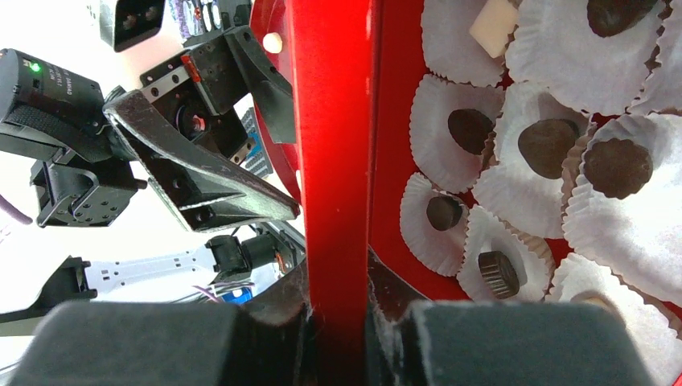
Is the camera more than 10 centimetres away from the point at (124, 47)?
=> Yes.
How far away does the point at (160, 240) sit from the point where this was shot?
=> 89.0 centimetres.
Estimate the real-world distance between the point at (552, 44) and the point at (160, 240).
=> 93.6 centimetres.
